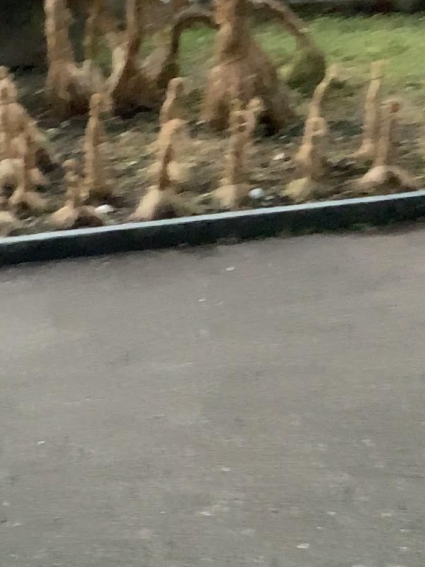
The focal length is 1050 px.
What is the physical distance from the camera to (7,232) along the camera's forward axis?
4.02 metres

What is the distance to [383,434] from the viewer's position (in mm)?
2852

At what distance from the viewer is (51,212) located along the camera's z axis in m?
4.23

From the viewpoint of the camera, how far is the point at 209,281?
378cm

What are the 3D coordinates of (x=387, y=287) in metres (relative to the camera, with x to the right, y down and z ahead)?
(0.61, 0.01, 3.76)

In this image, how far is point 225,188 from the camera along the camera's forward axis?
455cm

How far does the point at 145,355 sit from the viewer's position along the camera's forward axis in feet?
10.6

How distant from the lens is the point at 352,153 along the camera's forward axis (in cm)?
484

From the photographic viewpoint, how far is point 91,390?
9.92 ft

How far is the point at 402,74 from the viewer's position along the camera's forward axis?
4994mm
